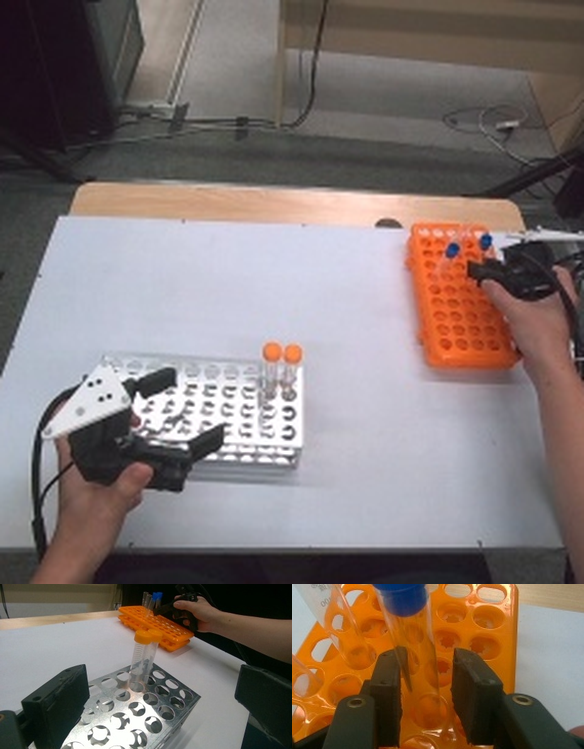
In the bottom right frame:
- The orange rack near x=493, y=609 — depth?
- I'd estimate 14.7 centimeters.
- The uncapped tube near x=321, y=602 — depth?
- I'd estimate 8.0 centimeters.
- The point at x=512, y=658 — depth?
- I'd estimate 12.9 centimeters.
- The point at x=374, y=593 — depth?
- I'd estimate 15.1 centimeters.
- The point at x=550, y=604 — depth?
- I'd estimate 25.1 centimeters.
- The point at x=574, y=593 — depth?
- I'd estimate 26.2 centimeters.
